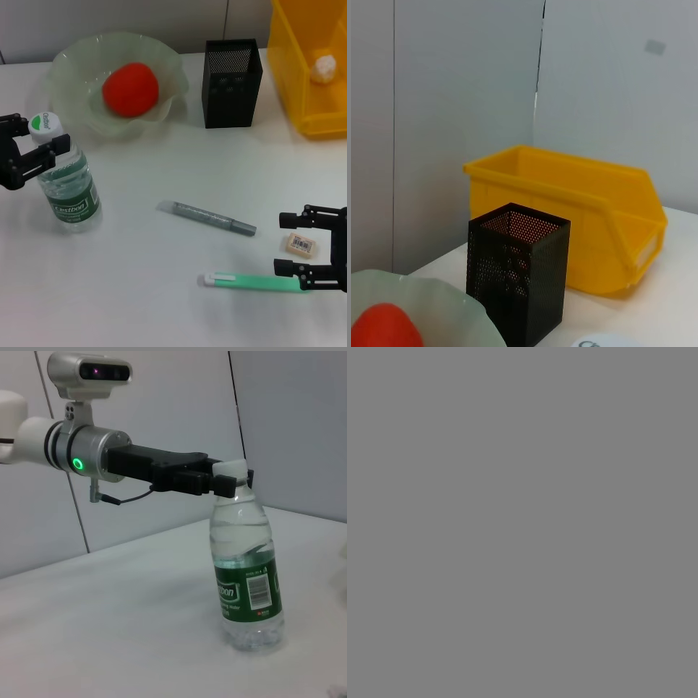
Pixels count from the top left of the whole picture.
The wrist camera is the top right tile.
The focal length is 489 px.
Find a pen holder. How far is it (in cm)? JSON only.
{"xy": [516, 279], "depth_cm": 42.8}
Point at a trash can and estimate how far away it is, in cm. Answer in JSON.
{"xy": [577, 209], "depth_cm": 51.7}
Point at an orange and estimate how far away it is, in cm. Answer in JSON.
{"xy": [384, 328], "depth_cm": 36.4}
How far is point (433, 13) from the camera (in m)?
0.59
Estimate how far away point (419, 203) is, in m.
0.64
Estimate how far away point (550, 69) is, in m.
0.89
